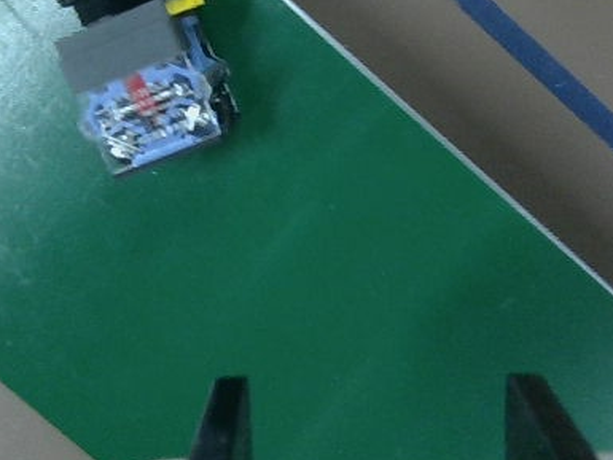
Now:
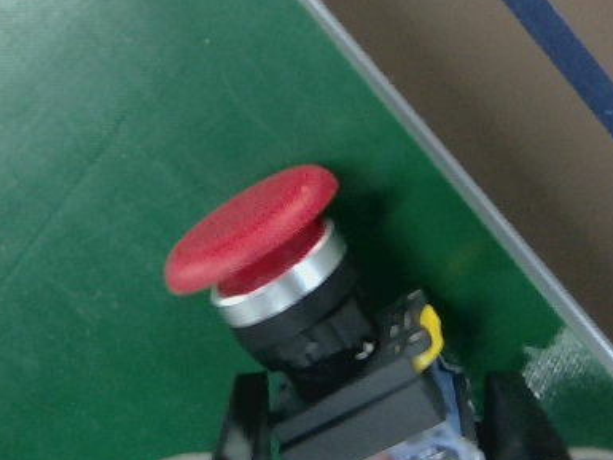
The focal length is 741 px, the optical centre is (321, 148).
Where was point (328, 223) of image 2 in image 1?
moved
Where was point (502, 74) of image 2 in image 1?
[470, 67]
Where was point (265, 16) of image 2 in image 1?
[285, 45]
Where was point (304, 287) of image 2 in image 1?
moved
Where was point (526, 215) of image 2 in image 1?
[506, 176]
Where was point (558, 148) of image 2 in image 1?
[523, 119]
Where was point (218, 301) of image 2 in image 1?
moved
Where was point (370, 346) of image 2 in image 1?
moved
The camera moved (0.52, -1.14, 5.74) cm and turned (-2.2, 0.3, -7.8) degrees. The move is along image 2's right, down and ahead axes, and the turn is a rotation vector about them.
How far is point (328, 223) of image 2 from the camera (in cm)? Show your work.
Match in image 1: it moved, so can't triangulate
Estimated depth ~ 14.7 cm
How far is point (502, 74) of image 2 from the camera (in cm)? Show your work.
Match in image 1: (470, 67)
Lens distortion: small
Corrected for the turn = (470, 67) rotated by (2.2, -0.3, 7.8) degrees = (478, 59)
Shift in x = 478 - 502 = -24 px
Pixels from centre = 478 - 321 = 157 px
Depth = (focal length * move right - pixels from centre * move ahead) / shift = (741 * 0.52 - 157 * 5.74) / (-24) = (385.32 - 901.18) / (-24) = -515.86 / (-24) = 21.5 cm
